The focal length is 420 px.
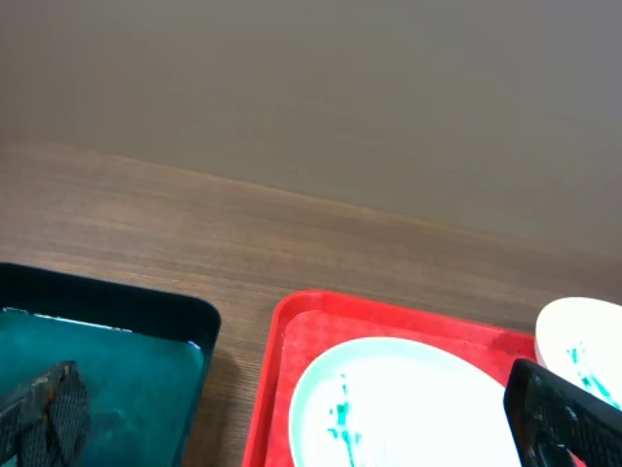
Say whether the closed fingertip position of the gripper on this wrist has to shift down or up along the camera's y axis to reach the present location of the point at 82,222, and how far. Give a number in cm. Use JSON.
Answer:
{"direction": "up", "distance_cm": 4.6}

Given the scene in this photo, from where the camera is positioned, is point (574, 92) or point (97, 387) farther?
point (574, 92)

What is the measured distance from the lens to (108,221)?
1.479ft

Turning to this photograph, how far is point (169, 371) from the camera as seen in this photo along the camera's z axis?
295mm

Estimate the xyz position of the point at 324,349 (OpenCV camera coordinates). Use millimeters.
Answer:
(11, 96, 349)

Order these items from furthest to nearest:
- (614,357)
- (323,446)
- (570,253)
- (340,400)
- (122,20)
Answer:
(570,253)
(122,20)
(614,357)
(340,400)
(323,446)

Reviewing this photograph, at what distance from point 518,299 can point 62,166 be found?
59.3 centimetres

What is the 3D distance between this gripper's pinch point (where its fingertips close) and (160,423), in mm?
206

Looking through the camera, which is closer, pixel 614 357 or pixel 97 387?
pixel 97 387

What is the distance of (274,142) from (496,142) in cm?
30.9

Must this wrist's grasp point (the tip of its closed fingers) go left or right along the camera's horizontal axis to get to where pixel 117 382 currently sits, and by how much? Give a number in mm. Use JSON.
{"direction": "left", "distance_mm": 127}

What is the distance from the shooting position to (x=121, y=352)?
300mm

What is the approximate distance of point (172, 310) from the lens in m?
0.310

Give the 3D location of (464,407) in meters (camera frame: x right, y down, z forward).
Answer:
(0.117, 0.134, 0.324)

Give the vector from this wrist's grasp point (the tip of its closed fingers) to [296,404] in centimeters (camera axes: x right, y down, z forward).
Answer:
(-0.6, 7.8, 18.1)

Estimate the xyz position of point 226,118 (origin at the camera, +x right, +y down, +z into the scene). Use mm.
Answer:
(-118, -158, 578)

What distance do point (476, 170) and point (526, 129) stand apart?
83mm

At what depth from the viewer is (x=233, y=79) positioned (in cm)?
55.3

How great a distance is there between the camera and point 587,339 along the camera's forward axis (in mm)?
411

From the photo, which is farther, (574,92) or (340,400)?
(574,92)

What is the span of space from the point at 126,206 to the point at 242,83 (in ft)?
0.725

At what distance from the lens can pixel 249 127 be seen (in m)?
0.584

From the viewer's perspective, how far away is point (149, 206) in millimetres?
498

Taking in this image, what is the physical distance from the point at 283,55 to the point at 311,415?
43.5cm

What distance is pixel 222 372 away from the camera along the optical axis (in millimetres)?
308

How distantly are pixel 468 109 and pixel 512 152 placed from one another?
9.2 centimetres

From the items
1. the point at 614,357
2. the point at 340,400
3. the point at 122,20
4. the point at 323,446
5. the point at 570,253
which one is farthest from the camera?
the point at 570,253
